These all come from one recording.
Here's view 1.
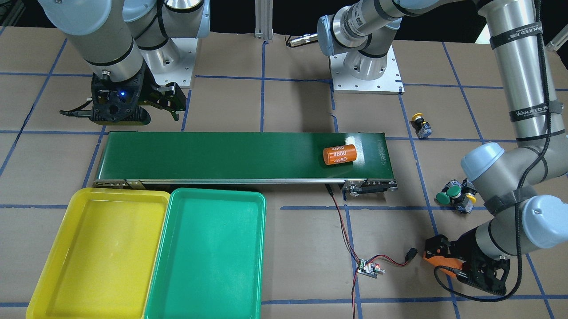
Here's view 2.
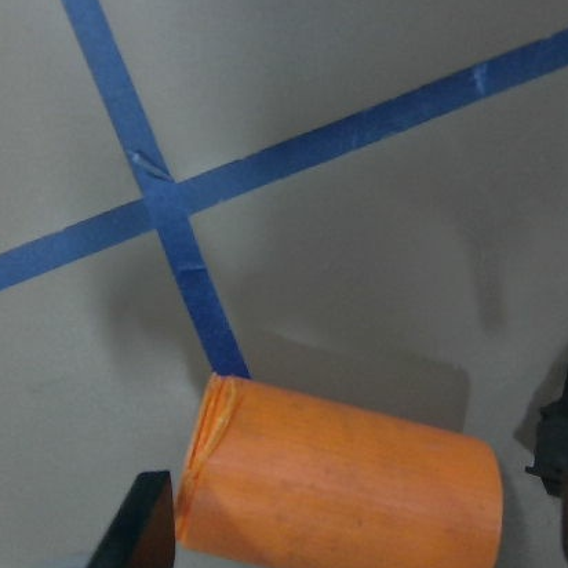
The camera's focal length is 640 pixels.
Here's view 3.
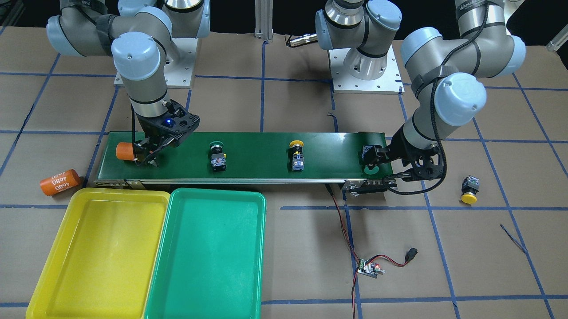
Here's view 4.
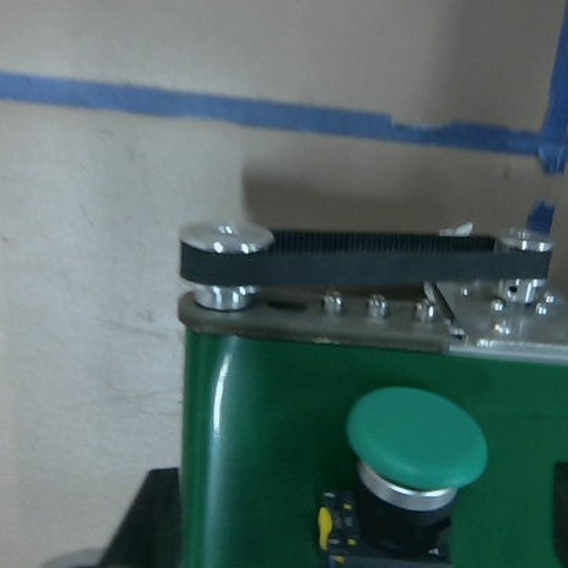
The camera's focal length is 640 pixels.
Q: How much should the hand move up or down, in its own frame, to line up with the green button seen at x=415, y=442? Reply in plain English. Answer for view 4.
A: A correction of 0.002 m up.
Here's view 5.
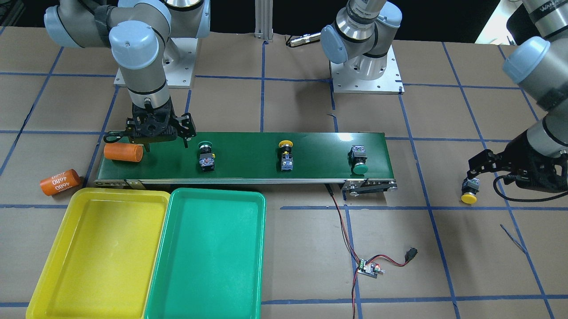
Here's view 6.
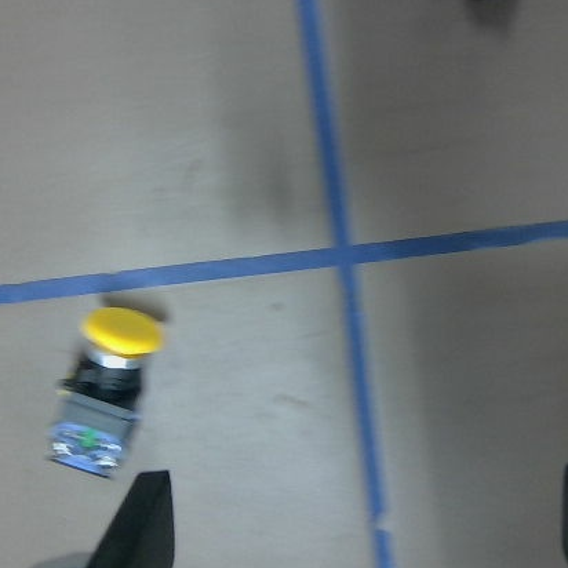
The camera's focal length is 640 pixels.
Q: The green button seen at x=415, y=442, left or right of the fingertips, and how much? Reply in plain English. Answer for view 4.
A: For the green button seen at x=415, y=442: 0.017 m right.
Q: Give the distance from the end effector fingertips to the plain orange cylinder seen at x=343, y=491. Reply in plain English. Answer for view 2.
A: Close to 0.005 m.
